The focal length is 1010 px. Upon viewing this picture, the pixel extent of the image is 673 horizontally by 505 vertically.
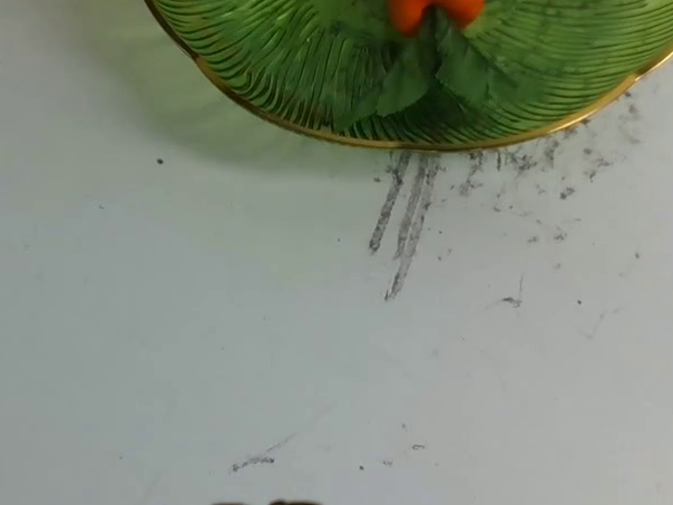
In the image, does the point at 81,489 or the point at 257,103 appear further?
the point at 257,103

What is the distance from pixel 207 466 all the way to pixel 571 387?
5.65 inches

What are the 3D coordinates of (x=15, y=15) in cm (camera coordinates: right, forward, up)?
(-15.1, 47.1, 11.2)

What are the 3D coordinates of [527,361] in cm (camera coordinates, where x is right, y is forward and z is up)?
(7.4, 40.3, -4.3)

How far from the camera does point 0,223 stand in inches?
16.88

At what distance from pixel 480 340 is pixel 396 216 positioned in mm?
63

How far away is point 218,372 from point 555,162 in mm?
166

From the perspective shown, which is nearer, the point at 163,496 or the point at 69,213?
the point at 163,496

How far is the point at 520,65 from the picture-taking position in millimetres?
447

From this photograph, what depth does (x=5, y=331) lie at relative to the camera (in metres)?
0.409

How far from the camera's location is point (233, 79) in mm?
430

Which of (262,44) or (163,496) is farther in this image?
(262,44)

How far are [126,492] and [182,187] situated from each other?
0.133 meters

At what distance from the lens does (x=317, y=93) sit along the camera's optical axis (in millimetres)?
440

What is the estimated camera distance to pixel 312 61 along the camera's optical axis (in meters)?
0.450

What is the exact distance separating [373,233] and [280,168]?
0.164 ft

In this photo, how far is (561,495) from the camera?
382mm

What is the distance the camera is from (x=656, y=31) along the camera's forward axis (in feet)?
1.419

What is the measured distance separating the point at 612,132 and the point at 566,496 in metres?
0.156

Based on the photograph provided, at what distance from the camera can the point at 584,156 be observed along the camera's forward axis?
1.439ft

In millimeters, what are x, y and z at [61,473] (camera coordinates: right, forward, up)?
(-108, 386, -87)
